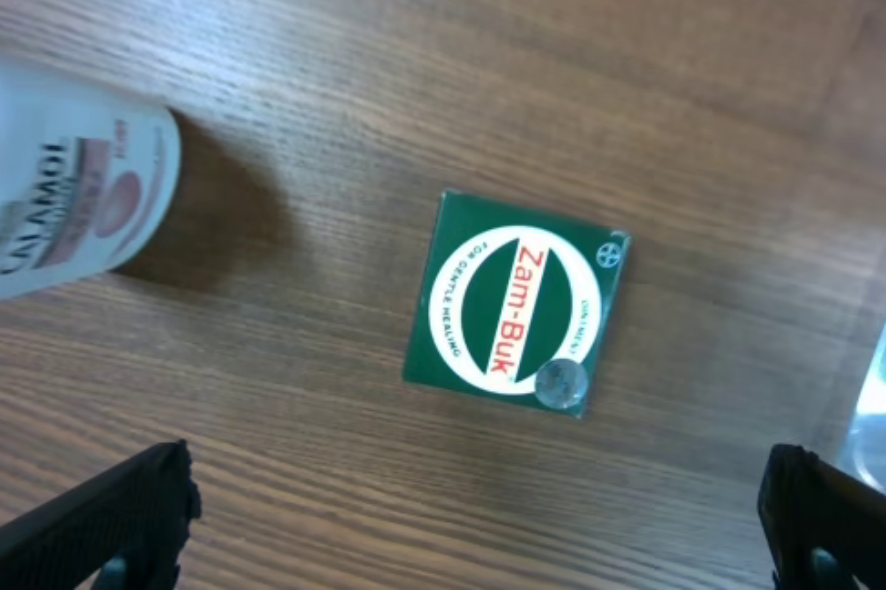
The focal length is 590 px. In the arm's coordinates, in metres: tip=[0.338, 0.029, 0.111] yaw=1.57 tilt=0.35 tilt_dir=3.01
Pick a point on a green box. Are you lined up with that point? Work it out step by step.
Green box: at (522, 277)
Where the gripper would land: (464, 336)
Offset right in the image ≈ 0.018 m
Offset up in the image ≈ 0.019 m
Image right, in the arm's axes = (cos(yaw), sin(yaw)) = (cos(1.57), sin(1.57)) = (0.001, 1.000)
Image up, in the arm's axes = (-sin(yaw), cos(yaw)) = (-1.000, 0.001)
Move = offset right × image right + offset up × image up = 0.018 × (0.001, 1.000) + 0.019 × (-1.000, 0.001) = (-0.019, 0.018) m
New position = tip + move = (0.338, 0.029) + (-0.019, 0.018) = (0.319, 0.047) m
Distance to move = √((-0.019)² + 0.018²) = 0.026 m
Lined up (within 0.02 m)? 0.026 ≥ 0.02, so no
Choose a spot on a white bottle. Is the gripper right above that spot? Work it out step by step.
White bottle: at (39, 153)
Where the gripper would land: (464, 336)
Offset right in the image ≈ -0.094 m
Offset up in the image ≈ 0.053 m
Image right, in the arm's axes = (cos(yaw), sin(yaw)) = (cos(1.57), sin(1.57)) = (0.001, 1.000)
Image up, in the arm's axes = (-sin(yaw), cos(yaw)) = (-1.000, 0.001)
Move = offset right × image right + offset up × image up = -0.094 × (0.001, 1.000) + 0.053 × (-1.000, 0.001) = (-0.053, -0.094) m
New position = tip + move = (0.338, 0.029) + (-0.053, -0.094) = (0.285, -0.065) m
Distance to move = √((-0.053)² + (-0.094)²) = 0.108 m
Lined up (within 0.02 m)? 0.108 ≥ 0.02, so no
